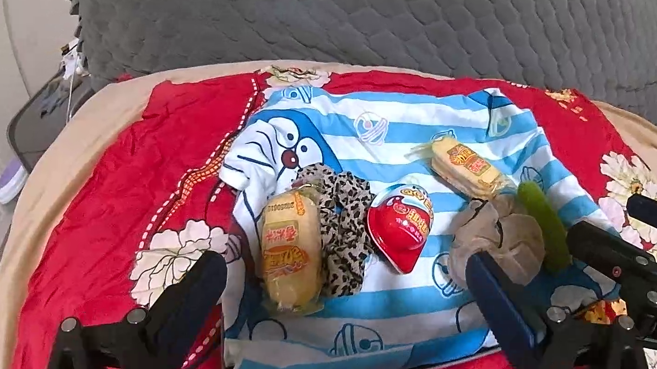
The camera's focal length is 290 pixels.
In the camera image, is the blue-striped cartoon cloth at (399, 141) up or down from the leopard scrunchie at (344, 224)?
up
does moving the blue-striped cartoon cloth at (399, 141) to the beige scrunchie at (497, 242) mean bringing it closer to the camera or farther from the camera?
closer
The beige scrunchie at (497, 242): which way does the leopard scrunchie at (344, 224) have to move to get there, right or left?
right
In this wrist-camera shot, is the green cucumber to the right or the left of the blue-striped cartoon cloth at (399, 141)?
right
